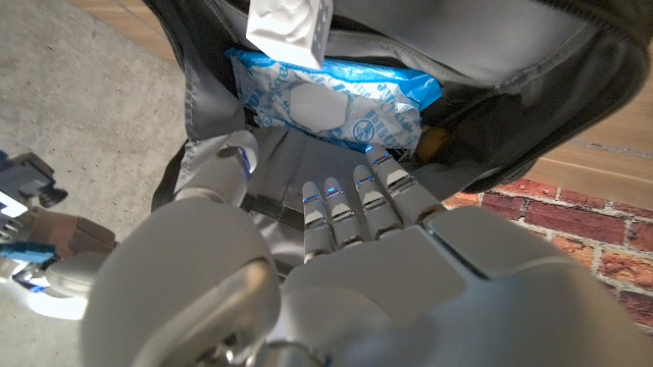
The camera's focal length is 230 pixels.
| pixel column 405, row 52 distance from lens | 206 mm |
| pixel column 452, row 139 vs pixel column 111, row 199 closest | pixel column 452, row 139 |
| the packet at column 332, row 102 z-depth | 280 mm |
| depth to the white block at column 291, row 30 | 166 mm |
